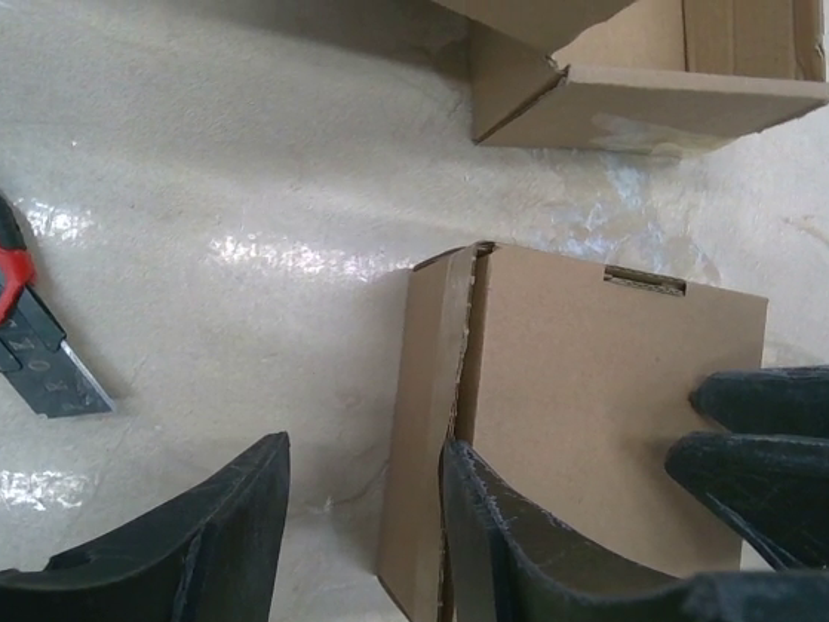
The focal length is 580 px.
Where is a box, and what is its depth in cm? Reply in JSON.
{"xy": [669, 77], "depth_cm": 16.6}
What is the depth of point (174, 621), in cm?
6.8
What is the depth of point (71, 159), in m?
0.170
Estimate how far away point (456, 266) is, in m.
0.158
